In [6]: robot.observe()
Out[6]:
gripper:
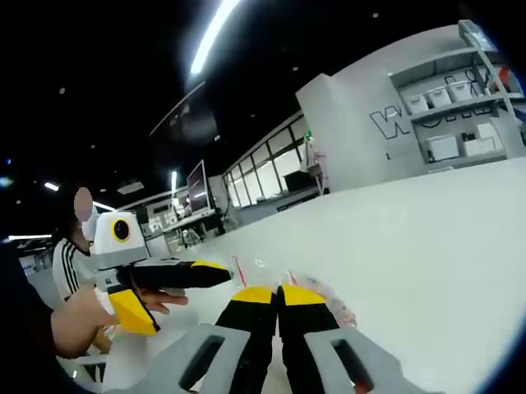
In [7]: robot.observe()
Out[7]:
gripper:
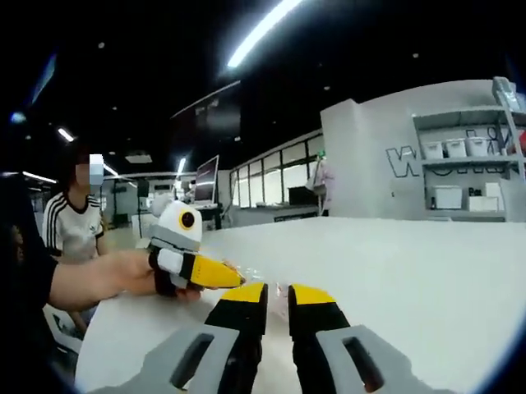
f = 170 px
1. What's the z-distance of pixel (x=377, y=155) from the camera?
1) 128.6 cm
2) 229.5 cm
2
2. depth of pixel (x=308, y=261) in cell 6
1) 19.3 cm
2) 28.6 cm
2
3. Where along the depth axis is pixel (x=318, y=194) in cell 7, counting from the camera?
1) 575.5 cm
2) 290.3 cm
2
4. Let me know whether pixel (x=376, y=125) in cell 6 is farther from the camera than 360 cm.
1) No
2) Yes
1
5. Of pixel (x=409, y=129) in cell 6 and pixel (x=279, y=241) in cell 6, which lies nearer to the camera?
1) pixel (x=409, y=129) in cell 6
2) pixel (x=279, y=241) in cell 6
2
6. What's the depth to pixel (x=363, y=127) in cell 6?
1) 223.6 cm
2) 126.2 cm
1
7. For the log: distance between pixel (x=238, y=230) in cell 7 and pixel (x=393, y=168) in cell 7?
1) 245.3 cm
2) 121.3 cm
1
